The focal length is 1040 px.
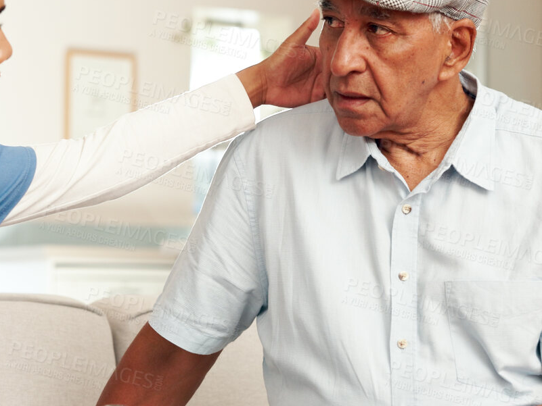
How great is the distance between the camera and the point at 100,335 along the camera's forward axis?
6.21 ft

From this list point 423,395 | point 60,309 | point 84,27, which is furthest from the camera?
point 84,27

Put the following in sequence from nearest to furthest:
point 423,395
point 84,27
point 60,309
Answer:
point 423,395, point 60,309, point 84,27

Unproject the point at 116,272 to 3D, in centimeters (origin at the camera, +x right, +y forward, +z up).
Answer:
(-68, 457, -31)

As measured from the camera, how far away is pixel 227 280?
1562 millimetres

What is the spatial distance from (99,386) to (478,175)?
768 millimetres

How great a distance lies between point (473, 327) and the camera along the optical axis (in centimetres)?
146

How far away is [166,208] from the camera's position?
546 cm

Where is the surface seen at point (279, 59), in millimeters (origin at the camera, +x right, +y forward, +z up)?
(12, 1636, 224)

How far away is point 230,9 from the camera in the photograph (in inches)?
226

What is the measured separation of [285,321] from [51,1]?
4.10 metres

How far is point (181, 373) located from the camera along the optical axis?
160 centimetres

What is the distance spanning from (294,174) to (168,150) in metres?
0.19

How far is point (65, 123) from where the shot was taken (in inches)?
206

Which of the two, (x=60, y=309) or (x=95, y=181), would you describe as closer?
(x=95, y=181)

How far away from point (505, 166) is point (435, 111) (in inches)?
5.4

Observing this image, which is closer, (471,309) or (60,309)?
(471,309)

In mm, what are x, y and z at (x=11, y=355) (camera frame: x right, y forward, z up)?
(-444, 1765, -262)

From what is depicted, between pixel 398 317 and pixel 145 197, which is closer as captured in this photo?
pixel 398 317

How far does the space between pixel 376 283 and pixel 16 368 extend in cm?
66

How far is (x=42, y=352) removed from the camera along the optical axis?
1799mm

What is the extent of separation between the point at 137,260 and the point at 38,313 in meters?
2.81

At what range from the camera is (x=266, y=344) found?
1.55 m
